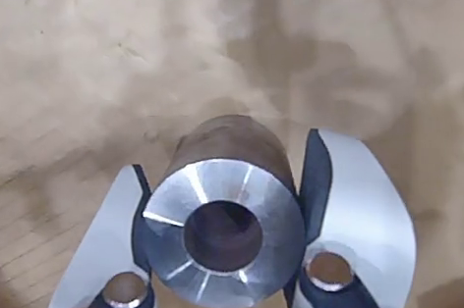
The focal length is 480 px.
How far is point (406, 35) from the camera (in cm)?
14.7
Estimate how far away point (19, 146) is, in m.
0.162
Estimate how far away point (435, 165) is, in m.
0.167
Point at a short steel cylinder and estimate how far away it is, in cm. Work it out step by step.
Location: (225, 239)
Edge pixels: (146, 234), (293, 197)
Apparent span = √((293 − 146)² + (234 − 197)²) = 152 px
Physical span ≈ 3.4 cm
Depth = focal length × physical span ÷ apparent span = 480 × 3.4 ÷ 152 = 10.7 cm
